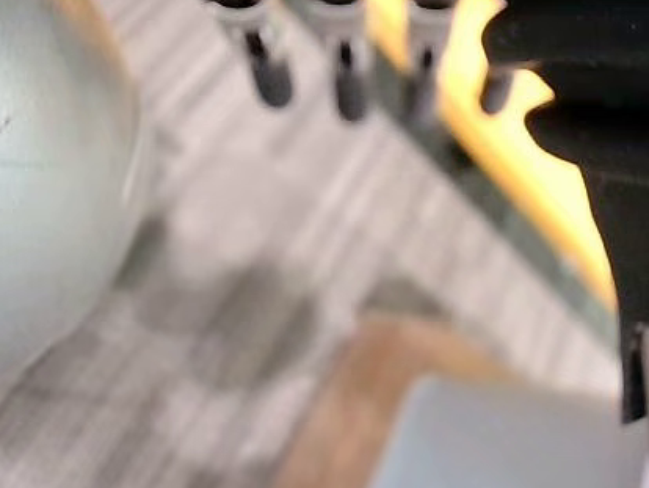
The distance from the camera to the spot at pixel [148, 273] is 56cm.
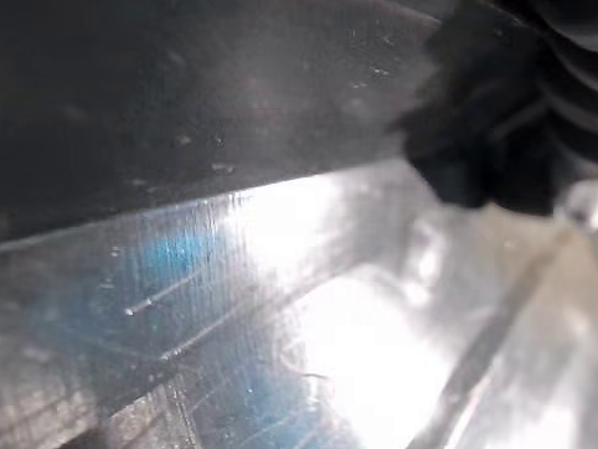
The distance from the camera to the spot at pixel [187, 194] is 7cm.
